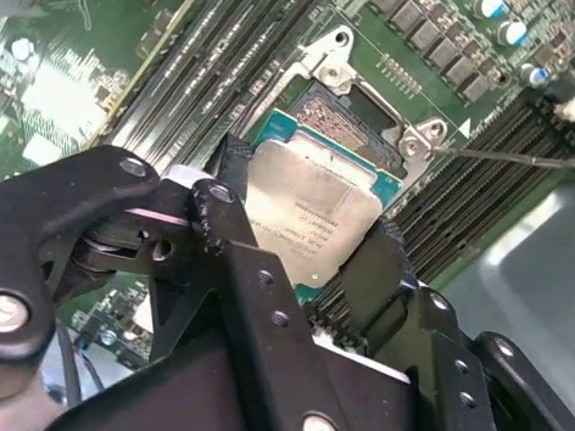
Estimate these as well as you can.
- At what distance from the camera does pixel x=71, y=320 appear in metres? Roughly is fine.
= 0.24
- At what distance from the camera does the socket at x=347, y=122 appear in metres? Roughly is fine.
= 0.20
- At what distance from the camera does the cpu at x=318, y=200 appear in metres? Roughly is fine.
= 0.15
- At what distance from the camera does pixel x=0, y=317 appear in metres? Roughly is fine.
= 0.06
- At what distance from the camera does pixel x=197, y=102 appear in metres? Roughly is fine.
= 0.20
